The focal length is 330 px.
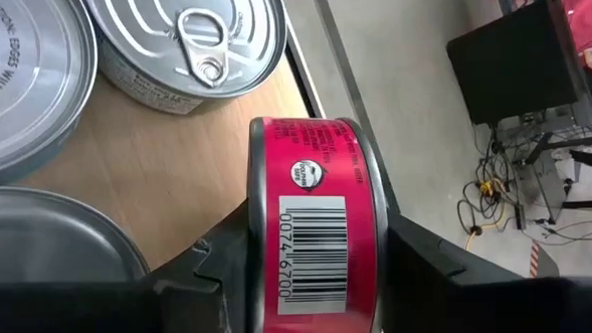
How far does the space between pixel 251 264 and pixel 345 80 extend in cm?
151.0

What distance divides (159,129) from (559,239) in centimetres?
349.6

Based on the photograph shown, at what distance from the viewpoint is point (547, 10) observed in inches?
69.29

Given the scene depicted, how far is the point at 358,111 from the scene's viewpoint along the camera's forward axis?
153.0 cm

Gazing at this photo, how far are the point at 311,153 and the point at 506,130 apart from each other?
8.793ft

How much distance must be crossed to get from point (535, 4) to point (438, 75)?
58.4 centimetres

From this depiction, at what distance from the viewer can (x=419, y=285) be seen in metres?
0.069

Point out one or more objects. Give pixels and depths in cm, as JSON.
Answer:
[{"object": "red-labelled can", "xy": [315, 243], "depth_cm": 7.8}, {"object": "pull-tab can", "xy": [195, 35], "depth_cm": 12.9}]

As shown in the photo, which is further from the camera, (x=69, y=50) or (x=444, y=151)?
(x=444, y=151)

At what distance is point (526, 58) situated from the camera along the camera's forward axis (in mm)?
1878

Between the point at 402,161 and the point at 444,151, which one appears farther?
the point at 444,151

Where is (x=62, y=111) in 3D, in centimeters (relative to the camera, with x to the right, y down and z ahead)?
(-7.3, -1.7, 9.8)

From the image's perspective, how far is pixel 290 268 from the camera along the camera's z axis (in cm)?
7.7

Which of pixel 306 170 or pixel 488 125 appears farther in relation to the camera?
pixel 488 125

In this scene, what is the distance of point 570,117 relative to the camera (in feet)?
6.625

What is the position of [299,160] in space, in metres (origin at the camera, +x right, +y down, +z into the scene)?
(0.001, -0.002, 0.084)

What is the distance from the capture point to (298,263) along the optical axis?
0.254 feet

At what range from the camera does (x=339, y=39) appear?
153.2 centimetres
